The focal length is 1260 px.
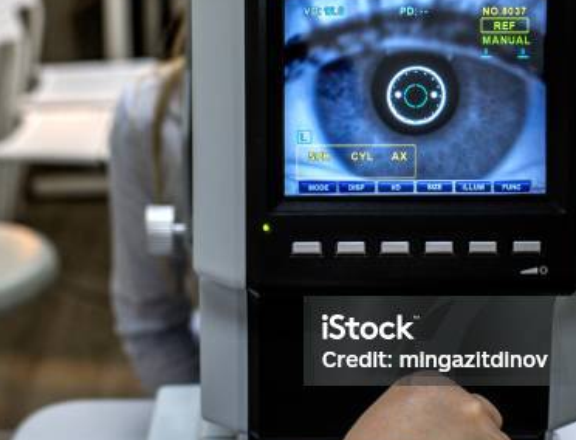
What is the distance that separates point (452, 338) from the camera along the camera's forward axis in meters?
0.72

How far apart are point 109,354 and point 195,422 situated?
1.93 m

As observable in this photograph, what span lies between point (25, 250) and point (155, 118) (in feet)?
3.10

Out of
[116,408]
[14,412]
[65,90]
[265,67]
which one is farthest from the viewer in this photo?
[65,90]

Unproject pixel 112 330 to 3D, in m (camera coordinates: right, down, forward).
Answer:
(-0.41, 0.26, 2.95)

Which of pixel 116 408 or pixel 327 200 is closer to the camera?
pixel 327 200

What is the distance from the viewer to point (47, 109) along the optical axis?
10.3 ft

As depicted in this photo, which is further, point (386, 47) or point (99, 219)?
point (99, 219)

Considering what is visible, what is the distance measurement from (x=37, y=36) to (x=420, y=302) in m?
2.85

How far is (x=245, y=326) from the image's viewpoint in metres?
0.72

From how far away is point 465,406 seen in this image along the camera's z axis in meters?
0.69

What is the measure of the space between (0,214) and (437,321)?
8.45 ft

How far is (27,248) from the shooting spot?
2168 millimetres

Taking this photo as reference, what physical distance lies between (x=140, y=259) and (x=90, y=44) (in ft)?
10.1

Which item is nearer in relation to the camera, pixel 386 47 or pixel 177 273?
pixel 386 47

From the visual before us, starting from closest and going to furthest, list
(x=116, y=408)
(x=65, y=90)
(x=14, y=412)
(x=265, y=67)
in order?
(x=265, y=67)
(x=116, y=408)
(x=14, y=412)
(x=65, y=90)

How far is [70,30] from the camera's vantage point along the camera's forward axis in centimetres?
423

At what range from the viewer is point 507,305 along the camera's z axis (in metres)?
0.71

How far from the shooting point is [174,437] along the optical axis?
92cm

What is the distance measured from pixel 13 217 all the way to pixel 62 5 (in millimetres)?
927

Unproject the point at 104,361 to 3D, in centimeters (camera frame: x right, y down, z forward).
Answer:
(-41, 32, 279)

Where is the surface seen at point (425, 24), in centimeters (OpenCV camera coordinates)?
(7, -10, 66)

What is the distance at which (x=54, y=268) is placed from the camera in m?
2.16
